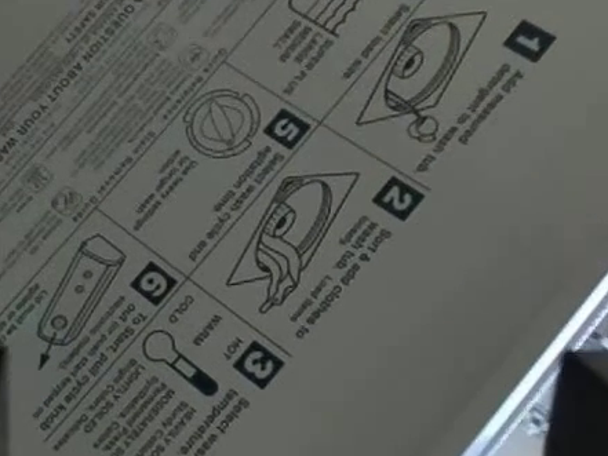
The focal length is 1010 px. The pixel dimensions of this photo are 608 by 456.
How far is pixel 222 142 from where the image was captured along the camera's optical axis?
0.457m

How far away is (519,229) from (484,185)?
23 millimetres

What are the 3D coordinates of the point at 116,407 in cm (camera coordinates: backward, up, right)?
(-42.4, -7.7, -7.9)

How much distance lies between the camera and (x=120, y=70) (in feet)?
1.566

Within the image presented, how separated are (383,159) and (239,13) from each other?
0.100m

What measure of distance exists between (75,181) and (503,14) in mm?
198

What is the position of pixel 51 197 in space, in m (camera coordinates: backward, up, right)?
(-0.462, 0.015, -0.117)

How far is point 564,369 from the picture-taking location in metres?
0.166

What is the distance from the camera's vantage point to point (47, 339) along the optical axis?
0.440 meters

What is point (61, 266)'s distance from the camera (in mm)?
450

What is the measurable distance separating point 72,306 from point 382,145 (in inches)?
5.95

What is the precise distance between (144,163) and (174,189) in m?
0.020

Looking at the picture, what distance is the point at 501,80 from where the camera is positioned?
0.447 m

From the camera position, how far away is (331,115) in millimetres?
453

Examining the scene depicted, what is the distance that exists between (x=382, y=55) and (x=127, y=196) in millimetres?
126

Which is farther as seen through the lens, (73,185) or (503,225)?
(73,185)

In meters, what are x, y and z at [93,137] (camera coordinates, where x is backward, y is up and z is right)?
(-0.468, 0.043, -0.098)

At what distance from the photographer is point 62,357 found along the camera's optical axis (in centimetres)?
43.5

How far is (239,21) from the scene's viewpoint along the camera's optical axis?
475 millimetres
